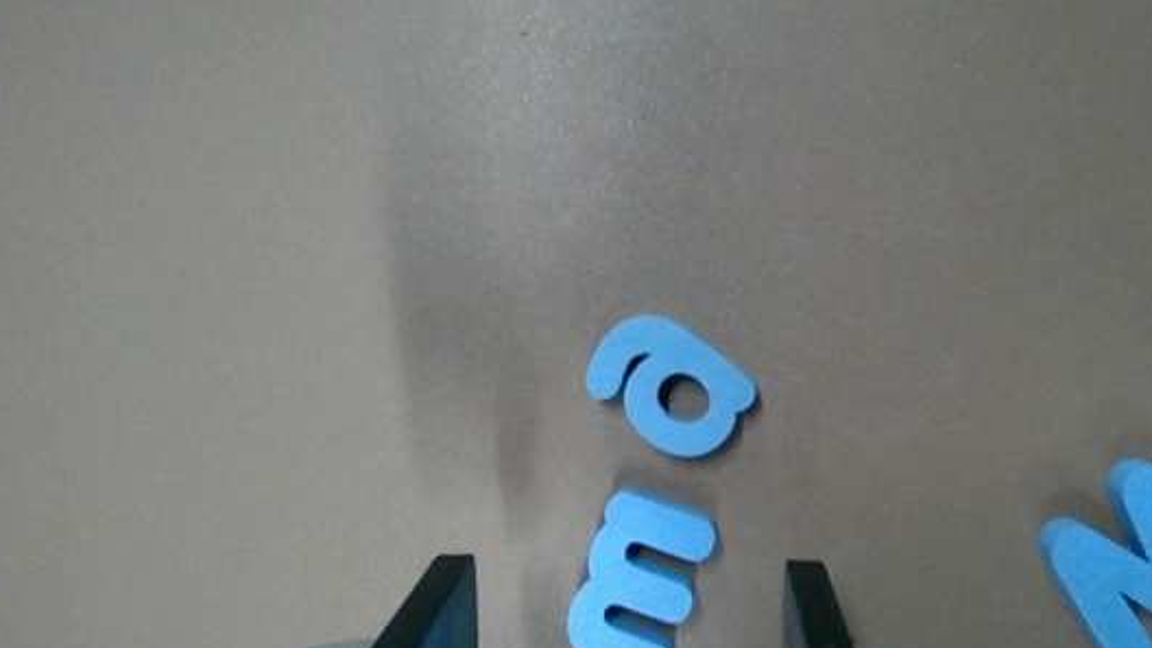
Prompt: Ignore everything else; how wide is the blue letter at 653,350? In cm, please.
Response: 2.3 cm

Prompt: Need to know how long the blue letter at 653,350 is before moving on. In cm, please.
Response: 3.3 cm

